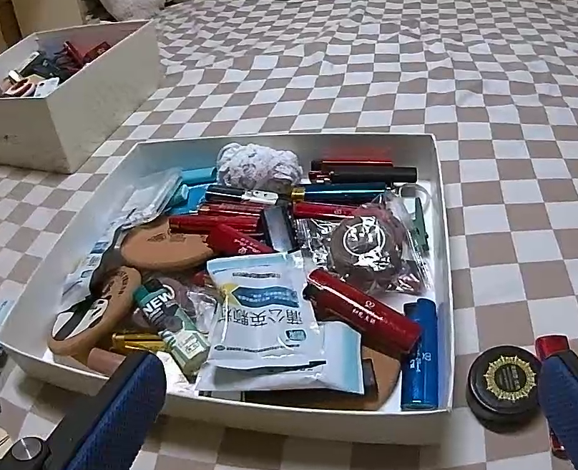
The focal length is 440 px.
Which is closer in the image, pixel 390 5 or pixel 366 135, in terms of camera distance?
pixel 366 135

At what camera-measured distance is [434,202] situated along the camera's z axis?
1.151ft

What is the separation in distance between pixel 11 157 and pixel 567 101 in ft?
2.56

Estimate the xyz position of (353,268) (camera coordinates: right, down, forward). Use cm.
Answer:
(4.3, 2.2, 29.1)

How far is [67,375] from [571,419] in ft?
0.92

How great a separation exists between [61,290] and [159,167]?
0.18 meters

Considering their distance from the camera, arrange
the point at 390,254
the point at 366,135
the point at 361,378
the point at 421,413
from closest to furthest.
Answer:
1. the point at 421,413
2. the point at 361,378
3. the point at 390,254
4. the point at 366,135

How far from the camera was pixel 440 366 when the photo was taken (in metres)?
0.25

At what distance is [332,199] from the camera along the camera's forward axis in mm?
379

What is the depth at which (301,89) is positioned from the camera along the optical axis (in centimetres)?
58.7

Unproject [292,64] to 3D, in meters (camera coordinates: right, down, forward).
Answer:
(0.000, -0.264, 0.652)

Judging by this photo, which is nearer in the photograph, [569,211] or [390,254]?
[390,254]

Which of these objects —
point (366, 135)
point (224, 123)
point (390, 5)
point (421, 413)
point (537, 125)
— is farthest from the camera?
point (390, 5)

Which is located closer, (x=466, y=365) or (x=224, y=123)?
(x=466, y=365)

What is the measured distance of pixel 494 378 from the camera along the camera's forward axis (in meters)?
0.23

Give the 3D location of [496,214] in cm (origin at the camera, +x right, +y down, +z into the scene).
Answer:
(18.0, -1.7, 35.4)

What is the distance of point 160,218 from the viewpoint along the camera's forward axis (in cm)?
39.8

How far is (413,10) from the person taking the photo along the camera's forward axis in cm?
81.1

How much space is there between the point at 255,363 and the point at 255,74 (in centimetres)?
51.6

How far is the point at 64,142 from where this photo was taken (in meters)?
0.50

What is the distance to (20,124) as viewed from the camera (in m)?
0.50

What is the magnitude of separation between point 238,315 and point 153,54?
543mm

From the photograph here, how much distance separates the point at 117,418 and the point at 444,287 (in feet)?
0.75
